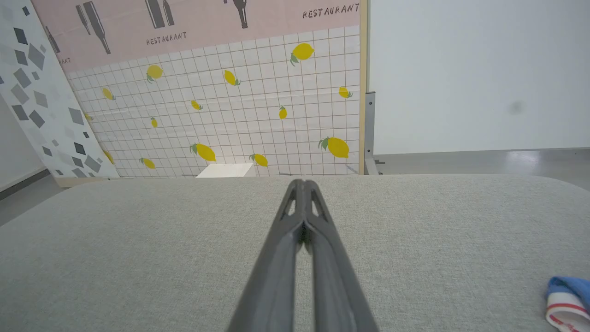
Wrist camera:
- i need the depth for the spot at (441, 113)
- 95 cm
- Tell me if the spot at (411, 240) is nearer to the camera than 10 cm.
- no
- The spot at (184, 210) and the spot at (500, 162): which is further from the camera?
- the spot at (500, 162)
